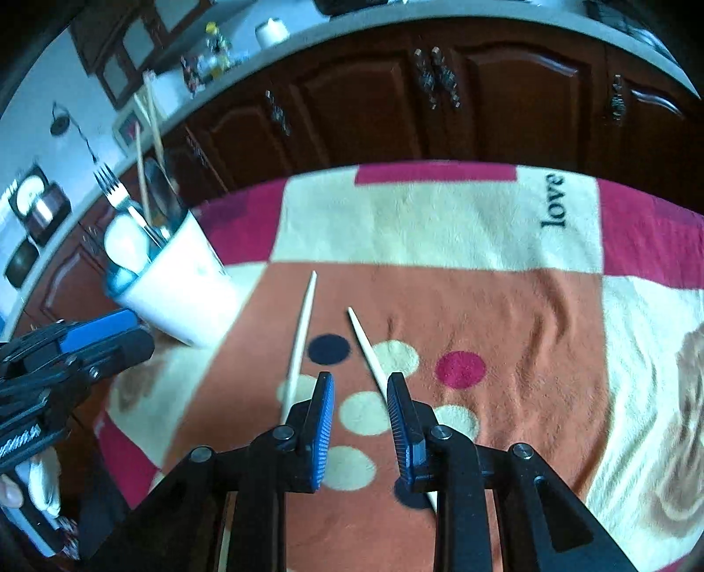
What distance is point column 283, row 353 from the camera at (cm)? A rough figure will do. 23 cm
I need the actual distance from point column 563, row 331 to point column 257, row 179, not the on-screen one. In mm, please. 942 mm
